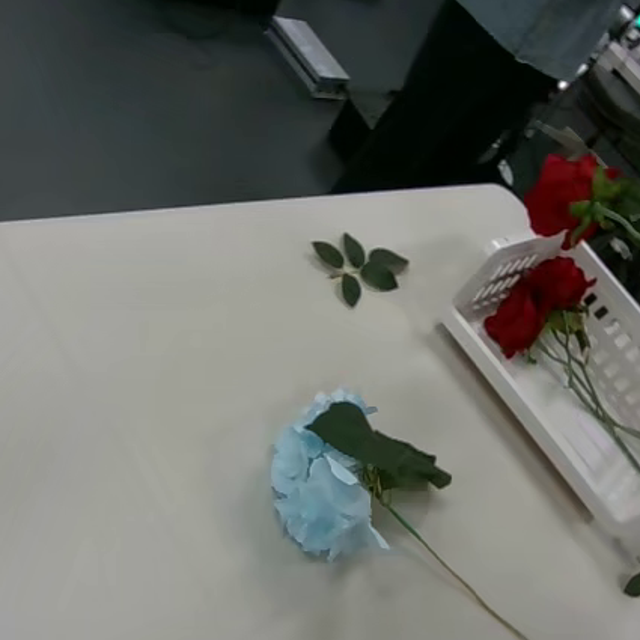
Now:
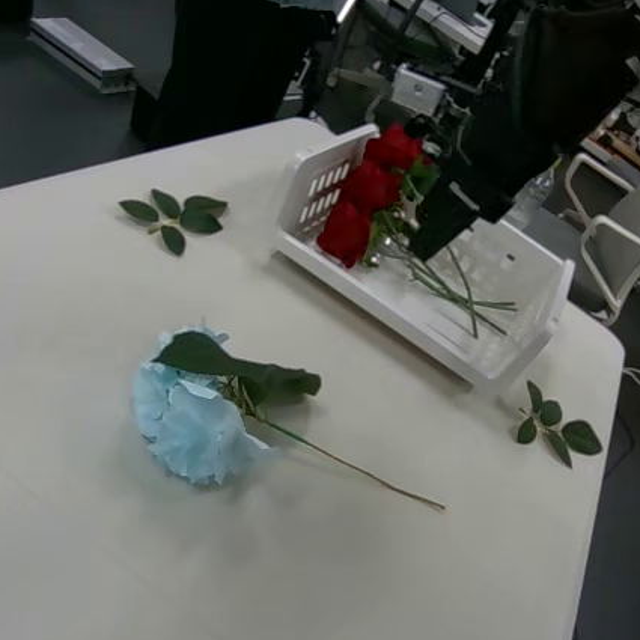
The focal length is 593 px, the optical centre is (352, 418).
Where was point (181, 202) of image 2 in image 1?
[367, 252]
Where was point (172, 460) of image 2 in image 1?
[293, 523]
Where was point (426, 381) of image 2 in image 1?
[550, 500]
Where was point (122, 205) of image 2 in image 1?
[314, 245]
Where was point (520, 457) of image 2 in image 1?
[622, 609]
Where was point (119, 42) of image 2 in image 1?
[343, 52]
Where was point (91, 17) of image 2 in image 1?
[325, 24]
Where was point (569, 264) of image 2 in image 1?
out of view
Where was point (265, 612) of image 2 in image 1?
out of view
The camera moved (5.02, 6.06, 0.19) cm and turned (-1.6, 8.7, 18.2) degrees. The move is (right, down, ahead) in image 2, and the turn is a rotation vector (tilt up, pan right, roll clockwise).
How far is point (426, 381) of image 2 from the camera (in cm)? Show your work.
Match in image 1: (550, 500)
Lens distortion: small
Corrected for the turn = (550, 500) rotated by (1.6, -8.7, -18.2) degrees = (467, 431)
Shift in y = 431 − 381 = 50 px
Pixels from centre = 431 − 418 = 13 px
Depth = (focal length × move down − pixels from centre × move ahead) ÷ shift = (593 × 6.06 − 13 × 0.19) ÷ 50 = (3593.58 − 2.47) ÷ 50 = 3591.11 ÷ 50 = 71.8 cm
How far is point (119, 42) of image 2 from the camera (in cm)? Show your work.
Match in image 1: (343, 52)
Lens distortion: too large to triangulate
Depth ≈ 267.4 cm
